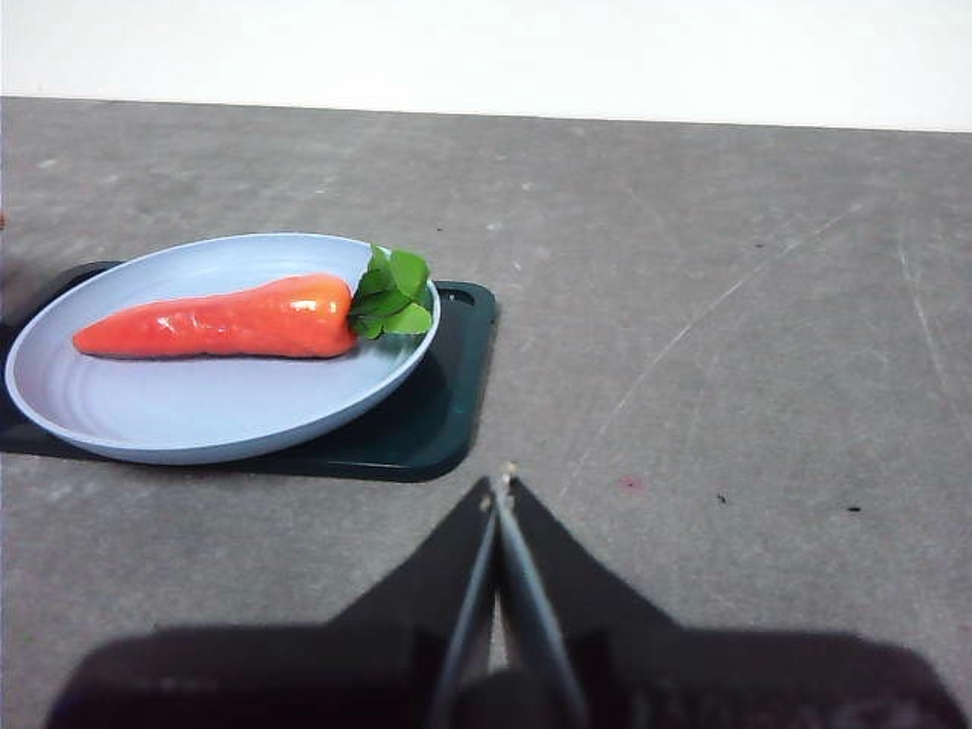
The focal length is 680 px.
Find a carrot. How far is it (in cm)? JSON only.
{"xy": [309, 315], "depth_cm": 33.1}
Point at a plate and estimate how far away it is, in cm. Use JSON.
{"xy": [207, 409], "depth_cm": 32.1}
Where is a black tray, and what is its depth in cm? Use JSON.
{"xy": [416, 436], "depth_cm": 30.8}
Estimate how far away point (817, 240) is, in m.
0.486
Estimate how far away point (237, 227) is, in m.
0.504
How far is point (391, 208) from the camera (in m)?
0.531
